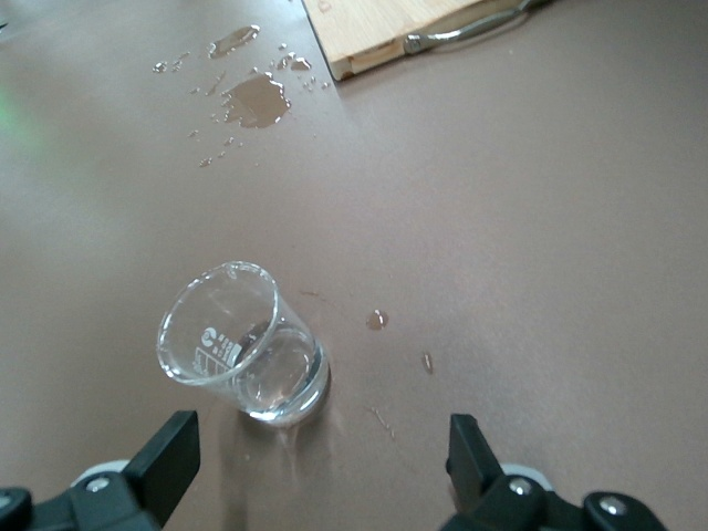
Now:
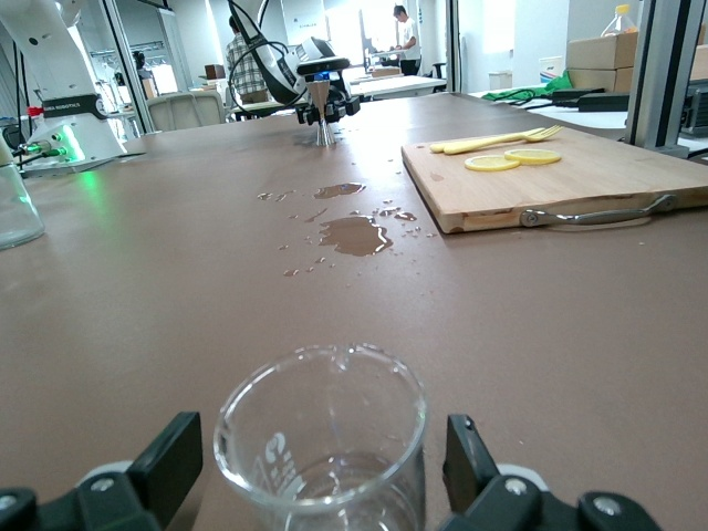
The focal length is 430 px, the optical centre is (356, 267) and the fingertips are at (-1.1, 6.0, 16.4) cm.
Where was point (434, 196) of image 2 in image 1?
[321, 37]
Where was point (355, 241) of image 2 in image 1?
[258, 110]
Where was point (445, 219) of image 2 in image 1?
[333, 67]
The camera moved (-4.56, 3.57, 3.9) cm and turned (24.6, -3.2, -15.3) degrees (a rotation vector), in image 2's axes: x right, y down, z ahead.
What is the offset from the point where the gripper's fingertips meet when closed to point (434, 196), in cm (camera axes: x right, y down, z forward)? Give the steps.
Same point in image 1: (321, 37)
Lens distortion: small
Corrected for the turn = (321, 37) rotated by (-24.6, 3.2, 15.3) degrees = (380, 241)
Shift in x = 380 - 434 = -54 px
Pixels from centre = 380 - 356 = 24 px
Depth = (focal length × move right - pixels from centre × move ahead) / shift = (430 × (-4.56) - 24 × 3.9) / (-54) = (-1960.8 - 93.6) / (-54) = -2054.4 / (-54) = 38.0 cm
Right of the camera = (x - centre x) × depth / focal length = (434 - 356) × 38.0 / 430 = 6.9 cm
Down from the camera = (y - centre y) × depth / focal length = (196 - 267) × 38.0 / 430 = -6.3 cm
Offset = (right, down, depth) - fingertips = (6.9, -6.3, 38.0) - (-1.1, 6.0, 16.4) = (8.0, -12.3, 21.6) cm
Is that point where the fingertips would close? no
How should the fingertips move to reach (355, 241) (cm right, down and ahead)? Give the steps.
Same point in image 1: (258, 110)
Lens distortion: small
Corrected for the turn = (258, 110) rotated by (-24.6, 3.2, 15.3) degrees = (306, 284)
Shift in x = 306 - 355 = -49 px
Pixels from centre = 306 - 356 = -50 px
Depth = (focal length × move right - pixels from centre × move ahead) / shift = (430 × (-4.56) - (-50) × 3.9) / (-49) = (-1960.8 - (-195)) / (-49) = -1765.8 / (-49) = 36.0 cm
Right of the camera = (x - centre x) × depth / focal length = (355 - 356) × 36.0 / 430 = -0.1 cm
Down from the camera = (y - centre y) × depth / focal length = (241 - 267) × 36.0 / 430 = -2.2 cm
Offset = (right, down, depth) - fingertips = (-0.1, -2.2, 36.0) - (-1.1, 6.0, 16.4) = (1.0, -8.2, 19.6) cm
Is that point where the fingertips would close? no
